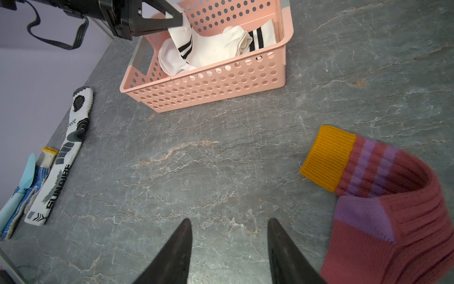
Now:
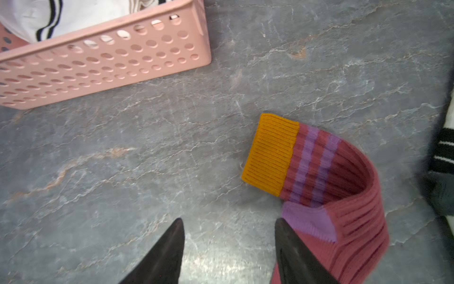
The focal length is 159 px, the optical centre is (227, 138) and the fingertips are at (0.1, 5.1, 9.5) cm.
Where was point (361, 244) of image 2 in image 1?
[424, 248]
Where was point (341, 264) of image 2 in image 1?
[400, 266]
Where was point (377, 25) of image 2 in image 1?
[443, 61]
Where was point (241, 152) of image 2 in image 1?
[300, 153]
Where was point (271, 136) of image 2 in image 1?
[329, 143]
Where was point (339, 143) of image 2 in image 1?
[397, 153]
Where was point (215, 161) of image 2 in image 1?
[278, 158]
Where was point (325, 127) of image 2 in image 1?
[384, 142]
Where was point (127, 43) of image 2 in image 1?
[228, 73]
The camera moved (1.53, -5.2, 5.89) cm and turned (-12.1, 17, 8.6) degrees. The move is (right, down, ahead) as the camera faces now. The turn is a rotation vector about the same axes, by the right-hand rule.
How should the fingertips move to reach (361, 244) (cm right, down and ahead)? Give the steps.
In image 1: (424, 248)
Lens distortion: small
Without the rotation = (424, 248) rotated by (12.1, -17, -8.6) degrees = (332, 168)
Disparity in y = 168 - 244 = -76 px
Pixels from centre = 168 - 138 = 30 px
Depth = (focal length * move down - pixels from centre * move ahead) / disparity = (159 * (-5.2) - 30 * 5.89) / (-76) = (-826.8 - 176.7) / (-76) = -1003.5 / (-76) = 13.2 cm
Right of the camera ~ 11.1 cm
Down from the camera ~ 8.2 cm
From the fingertips = (right, down, depth) - fingertips = (11.1, 8.2, 13.2) - (0.1, 5.1, 9.5) = (11.0, 3.1, 3.7) cm
Between the fingers? no
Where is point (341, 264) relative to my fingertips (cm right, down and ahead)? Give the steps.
In image 1: (400, 266)
Lens distortion: small
Without the rotation = (400, 266) rotated by (12.1, -17, -8.6) degrees = (319, 183)
Disparity in y = 183 - 264 = -81 px
Pixels from centre = 183 - 138 = 45 px
Depth = (focal length * move down - pixels from centre * move ahead) / disparity = (159 * (-5.2) - 45 * 5.89) / (-81) = (-826.8 - 265.05) / (-81) = -1091.85 / (-81) = 13.5 cm
Right of the camera ~ 9.6 cm
Down from the camera ~ 10.0 cm
From the fingertips = (right, down, depth) - fingertips = (9.6, 10.0, 13.5) - (0.1, 5.1, 9.5) = (9.5, 4.9, 4.0) cm
Between the fingers? no
